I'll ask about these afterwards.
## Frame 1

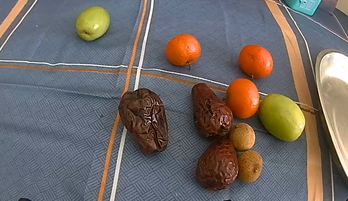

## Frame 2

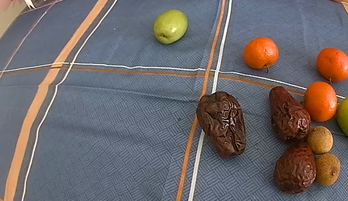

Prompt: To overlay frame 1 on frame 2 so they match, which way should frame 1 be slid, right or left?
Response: right

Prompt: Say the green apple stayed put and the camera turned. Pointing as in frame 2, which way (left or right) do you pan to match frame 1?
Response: right

